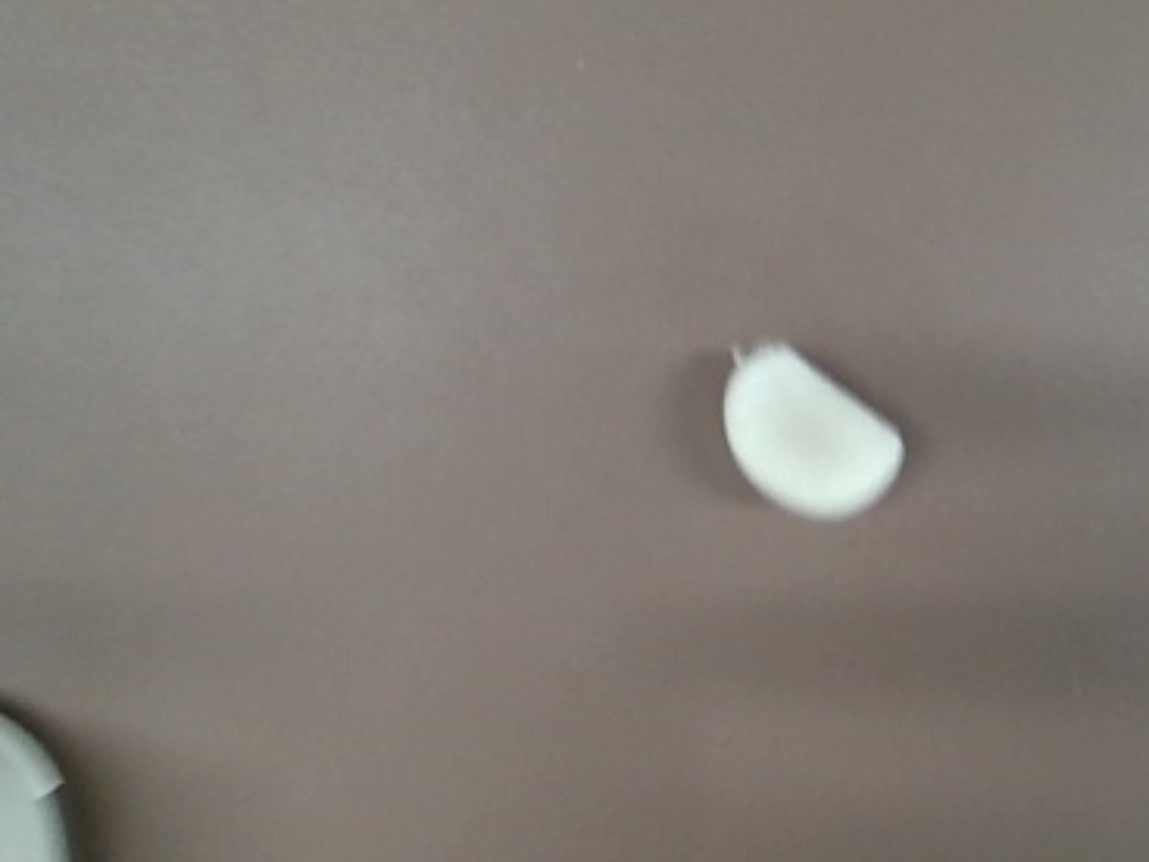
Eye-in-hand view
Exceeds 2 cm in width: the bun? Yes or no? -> Yes.
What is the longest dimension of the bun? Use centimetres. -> 6.5 cm.
